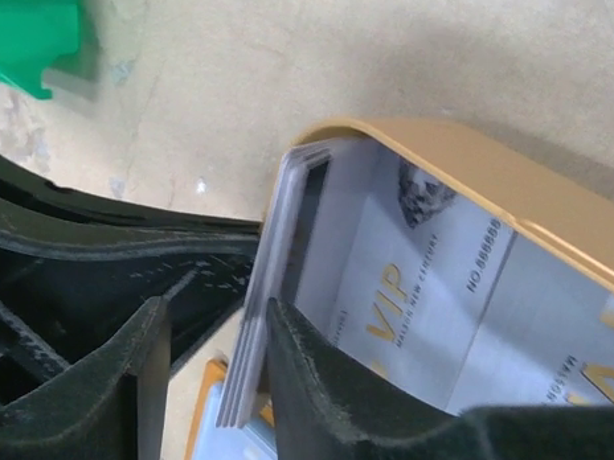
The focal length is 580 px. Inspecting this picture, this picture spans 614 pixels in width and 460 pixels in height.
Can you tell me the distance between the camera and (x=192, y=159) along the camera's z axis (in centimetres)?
27.8

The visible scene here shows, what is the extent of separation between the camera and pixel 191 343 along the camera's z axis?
0.188 metres

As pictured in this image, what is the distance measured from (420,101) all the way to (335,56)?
0.037 metres

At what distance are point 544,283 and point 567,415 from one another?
12.5 cm

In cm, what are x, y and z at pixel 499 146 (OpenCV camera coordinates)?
(5.2, -2.3, 16.7)

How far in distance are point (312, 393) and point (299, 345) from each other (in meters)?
0.022

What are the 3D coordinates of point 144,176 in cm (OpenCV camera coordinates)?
(-9.0, -3.0, 31.1)

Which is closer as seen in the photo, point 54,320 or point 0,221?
point 0,221

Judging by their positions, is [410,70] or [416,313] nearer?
[416,313]

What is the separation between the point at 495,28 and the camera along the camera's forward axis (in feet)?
0.556

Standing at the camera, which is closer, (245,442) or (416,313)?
(416,313)

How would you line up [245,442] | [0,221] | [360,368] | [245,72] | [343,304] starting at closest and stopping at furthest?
[360,368]
[0,221]
[343,304]
[245,72]
[245,442]

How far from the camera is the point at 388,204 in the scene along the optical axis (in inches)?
6.58

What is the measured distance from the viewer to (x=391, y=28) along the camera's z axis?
19.1 centimetres

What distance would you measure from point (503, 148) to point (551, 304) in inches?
1.72

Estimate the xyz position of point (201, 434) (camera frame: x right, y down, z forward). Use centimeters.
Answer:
(-5.7, 11.1, 30.3)

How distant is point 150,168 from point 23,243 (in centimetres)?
17.0

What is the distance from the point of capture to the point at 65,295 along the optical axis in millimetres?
163

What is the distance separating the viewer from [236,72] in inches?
9.60

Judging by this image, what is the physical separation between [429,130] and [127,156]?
209mm

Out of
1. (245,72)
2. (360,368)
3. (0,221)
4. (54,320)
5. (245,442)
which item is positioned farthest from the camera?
(245,442)

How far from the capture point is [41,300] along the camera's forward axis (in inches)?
6.24

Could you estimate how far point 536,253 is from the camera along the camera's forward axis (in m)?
0.153
